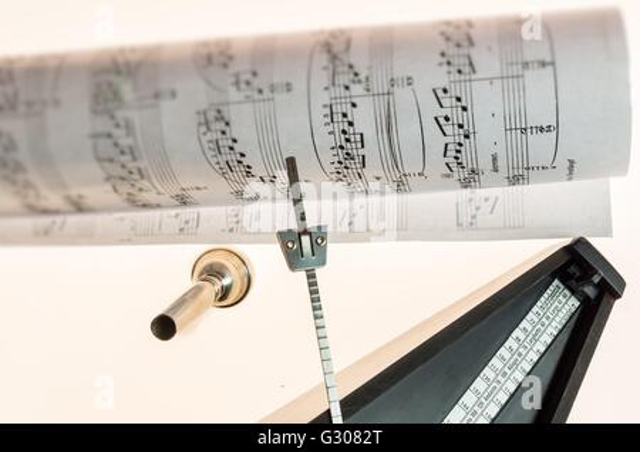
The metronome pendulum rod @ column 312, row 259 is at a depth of 48.5cm.
